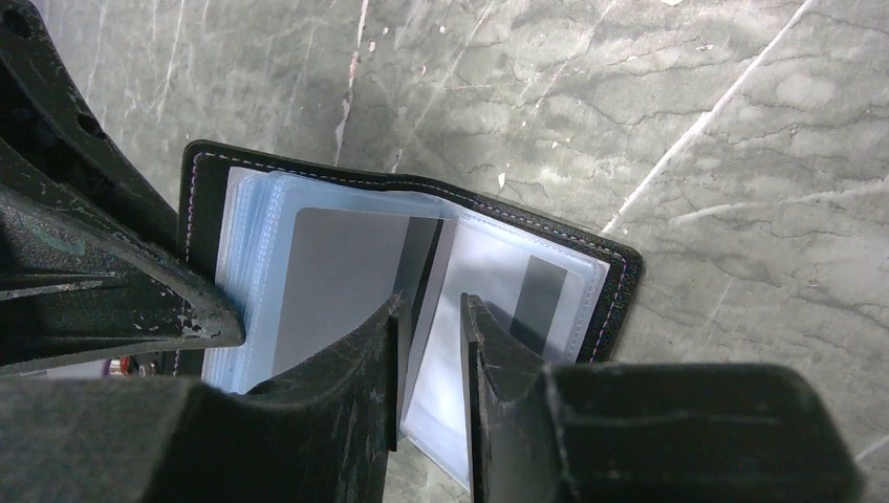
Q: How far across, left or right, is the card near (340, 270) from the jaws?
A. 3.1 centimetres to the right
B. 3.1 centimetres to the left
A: B
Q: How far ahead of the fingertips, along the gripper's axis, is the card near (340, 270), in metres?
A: 0.008 metres
